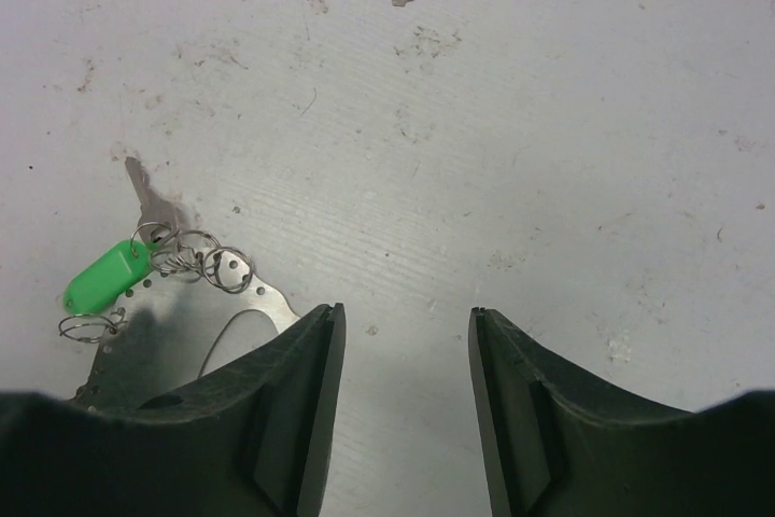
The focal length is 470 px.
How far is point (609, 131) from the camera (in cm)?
25.6
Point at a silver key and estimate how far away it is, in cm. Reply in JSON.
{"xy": [161, 212], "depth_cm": 24.1}
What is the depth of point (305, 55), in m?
0.256
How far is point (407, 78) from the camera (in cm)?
25.6
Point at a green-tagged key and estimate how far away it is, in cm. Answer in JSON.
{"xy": [117, 269], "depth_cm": 23.1}
